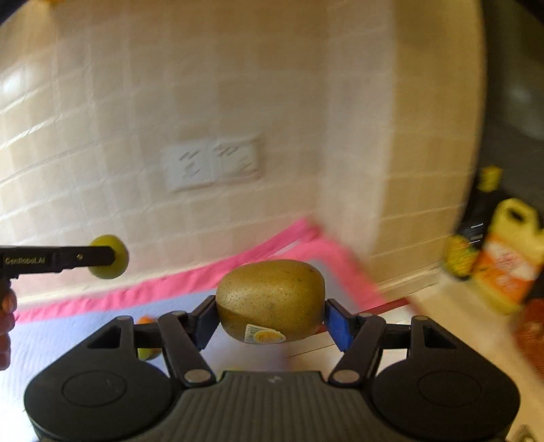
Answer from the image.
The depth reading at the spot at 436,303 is 48.6 cm.
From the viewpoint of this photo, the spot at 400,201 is 37.9 cm away.
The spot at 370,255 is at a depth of 42.8 cm.
